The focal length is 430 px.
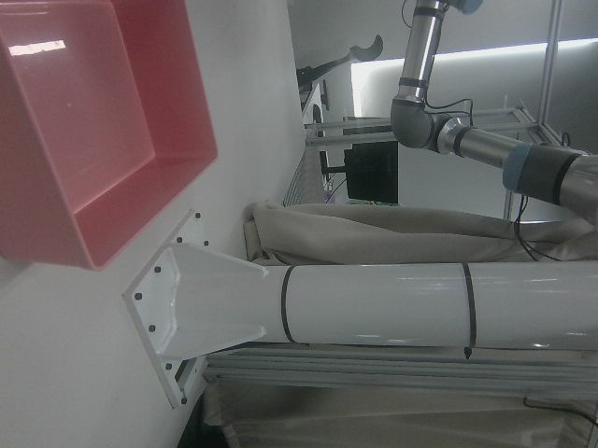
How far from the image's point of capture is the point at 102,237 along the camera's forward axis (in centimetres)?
43.9

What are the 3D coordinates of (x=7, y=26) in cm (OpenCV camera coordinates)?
(-28.3, -18.9, 41.1)

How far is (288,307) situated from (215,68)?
55.7 centimetres

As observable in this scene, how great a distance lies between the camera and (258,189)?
1.174 meters

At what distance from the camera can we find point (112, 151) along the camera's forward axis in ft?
1.855

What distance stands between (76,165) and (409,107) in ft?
3.145

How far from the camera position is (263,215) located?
1022 mm

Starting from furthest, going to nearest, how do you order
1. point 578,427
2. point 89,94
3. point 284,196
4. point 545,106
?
1. point 545,106
2. point 284,196
3. point 578,427
4. point 89,94

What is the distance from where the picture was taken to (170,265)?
0.674 m

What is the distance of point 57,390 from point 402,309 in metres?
0.431

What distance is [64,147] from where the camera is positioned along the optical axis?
1.578 ft

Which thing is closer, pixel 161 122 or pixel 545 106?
pixel 161 122

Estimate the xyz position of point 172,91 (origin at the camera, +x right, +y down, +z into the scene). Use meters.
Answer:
(-0.184, -0.186, 0.616)

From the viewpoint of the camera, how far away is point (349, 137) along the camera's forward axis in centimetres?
178.5

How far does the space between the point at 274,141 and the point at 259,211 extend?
381mm

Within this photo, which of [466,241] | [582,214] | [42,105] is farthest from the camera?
[466,241]

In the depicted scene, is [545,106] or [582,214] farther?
[545,106]

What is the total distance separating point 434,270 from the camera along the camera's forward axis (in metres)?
0.627

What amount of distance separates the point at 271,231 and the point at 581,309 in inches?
25.14

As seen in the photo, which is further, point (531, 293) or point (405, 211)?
point (405, 211)

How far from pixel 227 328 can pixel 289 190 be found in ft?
2.938

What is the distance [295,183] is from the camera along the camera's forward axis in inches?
63.35

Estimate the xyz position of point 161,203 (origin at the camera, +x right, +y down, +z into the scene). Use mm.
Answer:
(-165, -22, 508)
